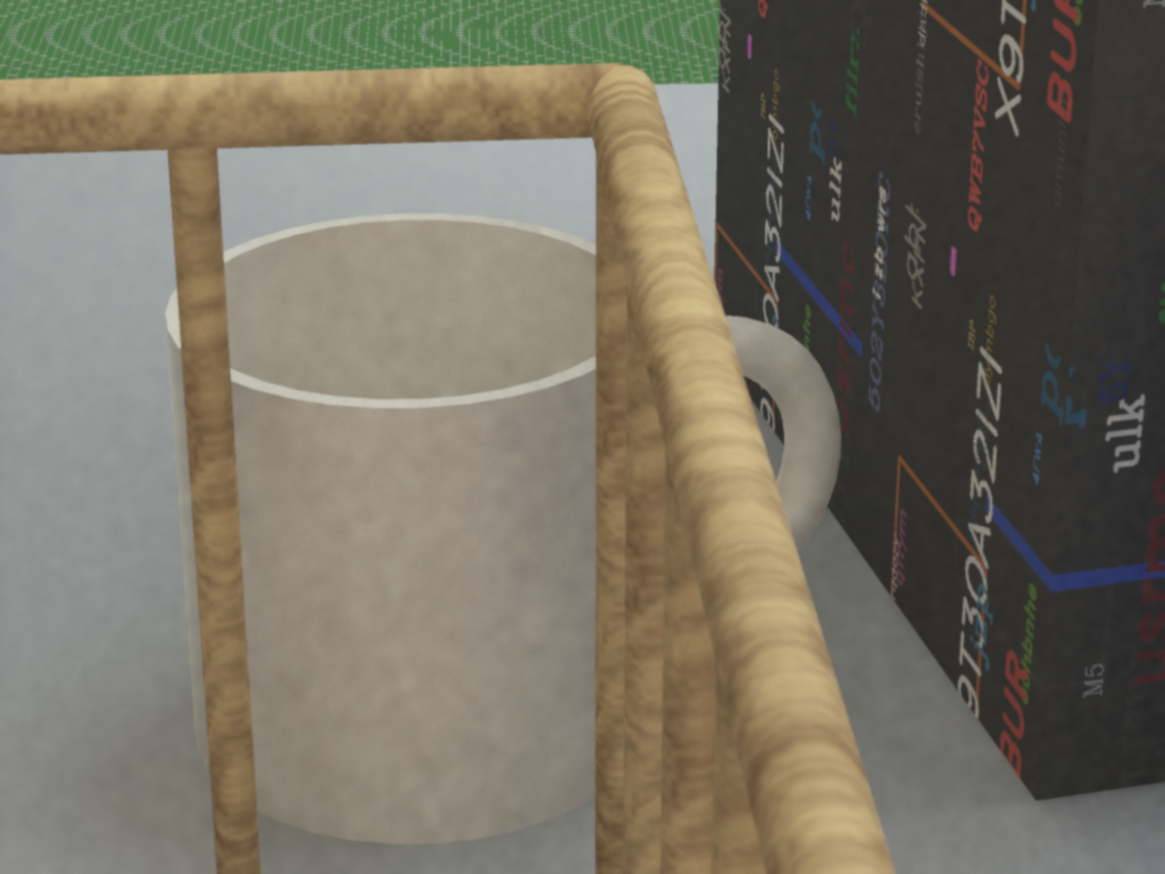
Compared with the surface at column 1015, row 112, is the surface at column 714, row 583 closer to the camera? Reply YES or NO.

YES.

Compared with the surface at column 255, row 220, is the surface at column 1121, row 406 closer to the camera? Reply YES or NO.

YES.

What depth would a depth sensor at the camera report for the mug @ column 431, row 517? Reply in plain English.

The distance between the lens and the mug @ column 431, row 517 is 45.3 cm.

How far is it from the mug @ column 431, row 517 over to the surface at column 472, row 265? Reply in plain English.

The actual distance between the mug @ column 431, row 517 and the surface at column 472, row 265 is close to 7.7 cm.

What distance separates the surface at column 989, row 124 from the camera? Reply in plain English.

The photo places the surface at column 989, row 124 at a depth of 47.6 cm.

